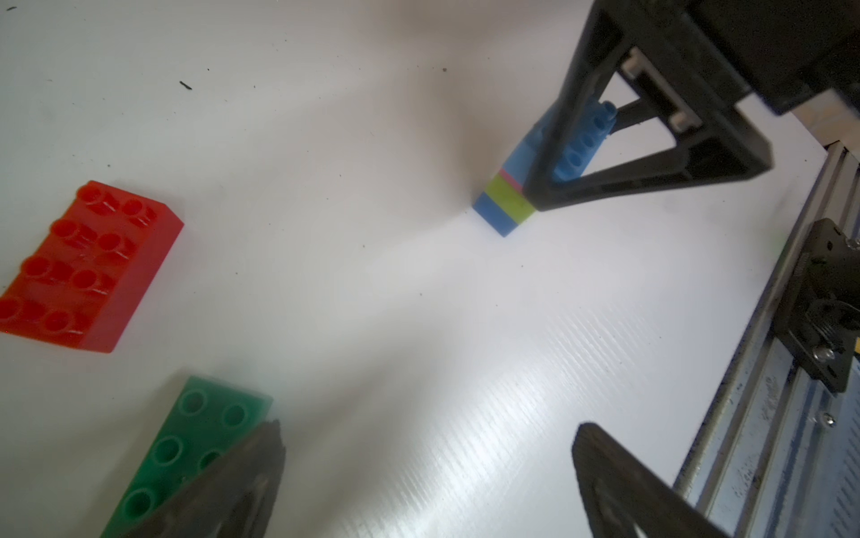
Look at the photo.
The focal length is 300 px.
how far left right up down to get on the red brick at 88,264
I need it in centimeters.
left by 14.0 cm and up by 3.4 cm
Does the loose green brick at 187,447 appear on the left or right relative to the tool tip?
left
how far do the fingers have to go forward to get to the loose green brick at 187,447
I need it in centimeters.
~1.0 cm
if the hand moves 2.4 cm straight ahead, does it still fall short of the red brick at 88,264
yes
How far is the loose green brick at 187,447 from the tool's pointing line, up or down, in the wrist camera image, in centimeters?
down by 2.0 cm
